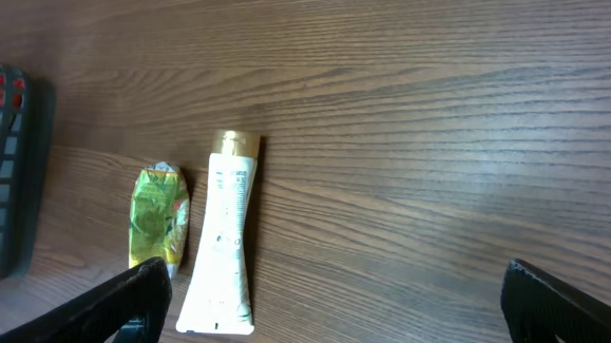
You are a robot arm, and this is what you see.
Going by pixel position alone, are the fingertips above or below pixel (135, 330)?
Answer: above
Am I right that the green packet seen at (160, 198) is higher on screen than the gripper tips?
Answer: yes
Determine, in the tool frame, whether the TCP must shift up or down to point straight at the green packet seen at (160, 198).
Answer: down
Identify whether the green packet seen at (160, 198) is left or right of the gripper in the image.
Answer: left
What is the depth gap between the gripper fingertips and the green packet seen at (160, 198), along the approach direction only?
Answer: 24.7 cm
